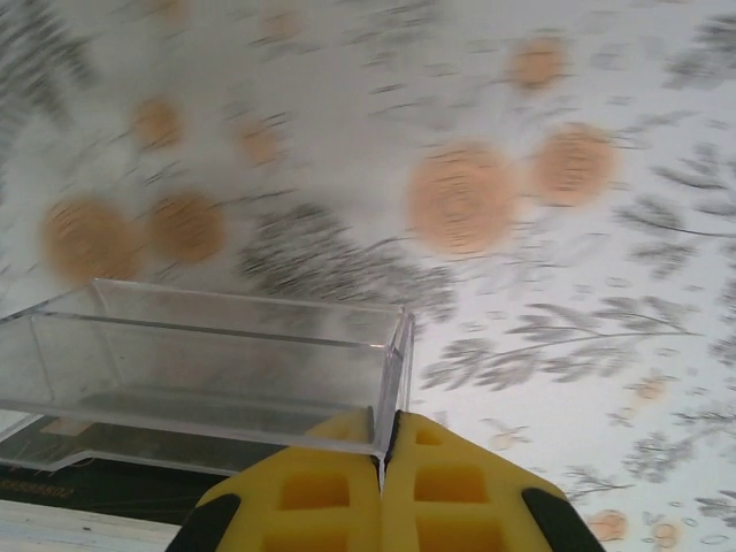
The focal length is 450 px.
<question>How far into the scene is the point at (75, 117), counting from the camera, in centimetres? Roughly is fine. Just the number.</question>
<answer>17</answer>
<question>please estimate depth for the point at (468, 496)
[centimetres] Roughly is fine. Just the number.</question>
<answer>7</answer>
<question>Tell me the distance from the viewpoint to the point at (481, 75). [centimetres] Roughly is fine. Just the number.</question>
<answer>16</answer>
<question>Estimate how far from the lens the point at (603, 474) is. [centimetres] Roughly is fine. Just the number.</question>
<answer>19</answer>
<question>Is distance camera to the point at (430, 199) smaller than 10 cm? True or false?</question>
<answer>False.</answer>
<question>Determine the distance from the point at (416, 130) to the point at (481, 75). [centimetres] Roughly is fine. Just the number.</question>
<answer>3</answer>
